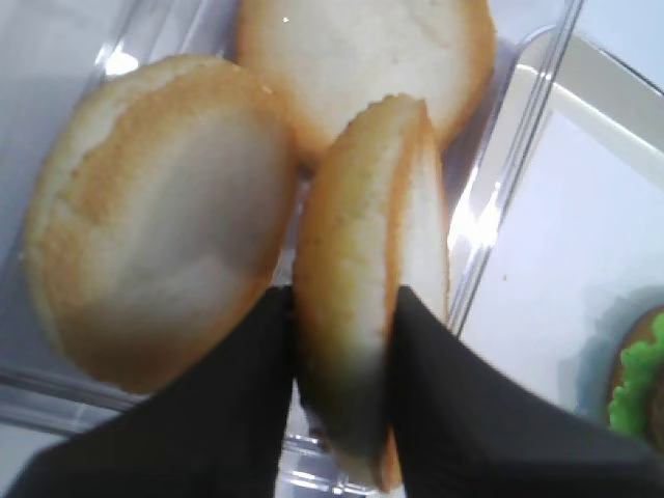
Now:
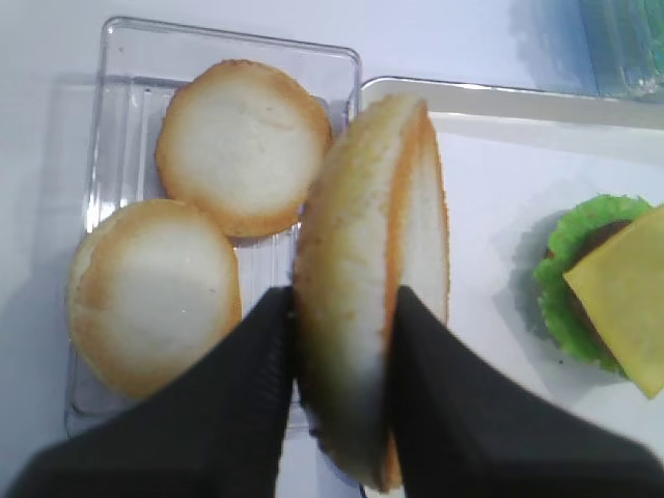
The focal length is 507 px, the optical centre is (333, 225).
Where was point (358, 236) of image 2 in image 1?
moved
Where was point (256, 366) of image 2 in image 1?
on the gripper
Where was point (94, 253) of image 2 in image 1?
[123, 119]
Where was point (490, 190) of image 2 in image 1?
[608, 231]
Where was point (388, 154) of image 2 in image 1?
moved
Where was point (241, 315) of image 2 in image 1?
[269, 278]
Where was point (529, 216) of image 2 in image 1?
[632, 279]
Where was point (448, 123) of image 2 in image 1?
[600, 129]
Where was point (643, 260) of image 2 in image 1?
out of view
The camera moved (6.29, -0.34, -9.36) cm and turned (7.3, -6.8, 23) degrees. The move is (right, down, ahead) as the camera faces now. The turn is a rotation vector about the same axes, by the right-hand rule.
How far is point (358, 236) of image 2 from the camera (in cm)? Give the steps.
Same point in image 1: it moved, so can't triangulate
Depth ≈ 9.7 cm
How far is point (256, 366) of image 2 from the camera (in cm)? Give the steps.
Same point in image 1: it moves with the camera, so can't triangulate
Depth ≈ 8.2 cm
